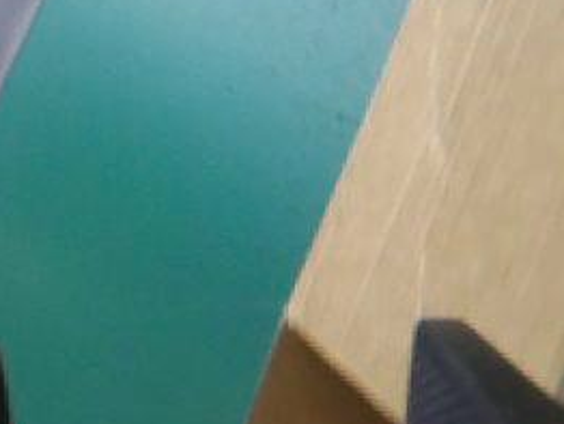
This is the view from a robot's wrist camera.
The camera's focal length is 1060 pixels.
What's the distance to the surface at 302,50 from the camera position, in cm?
It's about 50.2 cm away.

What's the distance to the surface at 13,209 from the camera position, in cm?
It's about 62.5 cm away.

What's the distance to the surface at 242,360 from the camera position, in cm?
It's about 48.9 cm away.

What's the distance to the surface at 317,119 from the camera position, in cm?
It's about 48.7 cm away.

